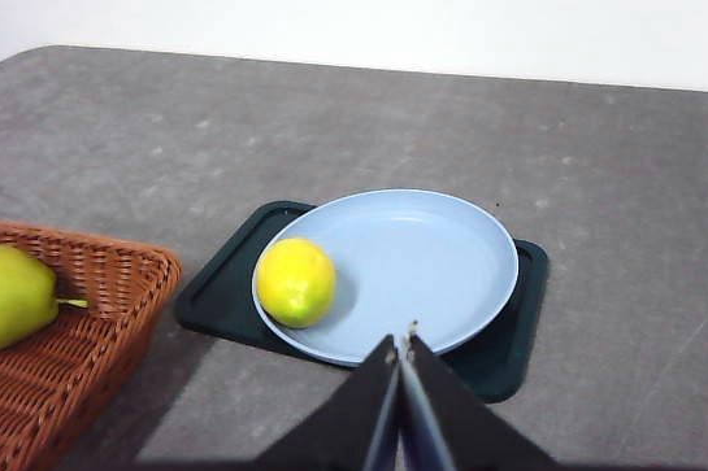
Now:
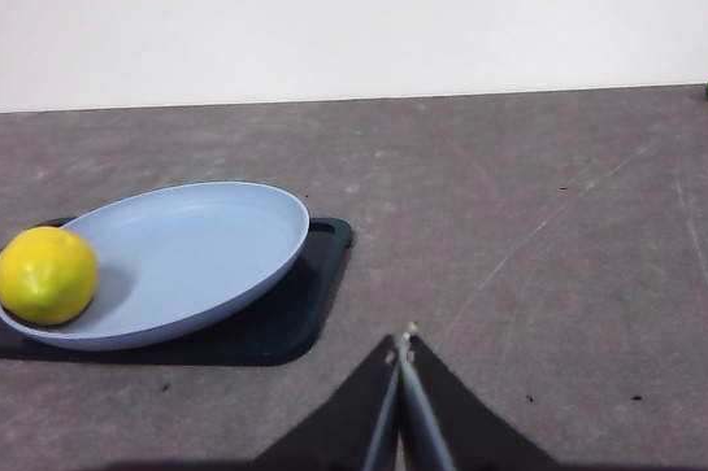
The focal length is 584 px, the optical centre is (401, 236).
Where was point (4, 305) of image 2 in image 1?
[265, 309]
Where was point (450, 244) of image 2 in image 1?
[646, 292]
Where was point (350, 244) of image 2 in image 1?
[545, 275]
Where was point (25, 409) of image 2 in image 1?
[283, 404]
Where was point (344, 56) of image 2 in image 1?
[535, 36]
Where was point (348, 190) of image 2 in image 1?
[538, 203]
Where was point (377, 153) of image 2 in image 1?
[565, 159]
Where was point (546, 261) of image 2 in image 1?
out of view
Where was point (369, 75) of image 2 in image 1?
[557, 58]
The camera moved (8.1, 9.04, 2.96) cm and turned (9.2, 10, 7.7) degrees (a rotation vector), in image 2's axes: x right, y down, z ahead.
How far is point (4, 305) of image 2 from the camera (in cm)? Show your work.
In image 1: (265, 309)
Lens distortion: small
Corrected for the turn = (265, 309) rotated by (-9.2, -10, -7.7) degrees = (163, 441)
Disparity in x = 163 - 4 = 159 px
Pixels from centre = 163 - 401 = -238 px
Depth = (focal length * move right - pixels from centre * move ahead) / disparity = (584 * 8.1 - (-238) * 2.96) / 159 = (4730.4 - (-704.48)) / 159 = 5434.88 / 159 = 34.2 cm
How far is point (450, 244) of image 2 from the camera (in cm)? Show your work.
In image 1: (646, 292)
Lens distortion: small
Corrected for the turn = (646, 292) rotated by (-9.2, -10, -7.7) degrees = (549, 357)
Disparity in y = 357 - 244 = 113 px
Pixels from centre = 357 - 236 = 121 px
Depth = (focal length * move down - pixels from centre * move ahead) / disparity = (584 * 9.04 - 121 * 2.96) / 113 = (5279.36 - 358.16) / 113 = 4921.2 / 113 = 43.6 cm
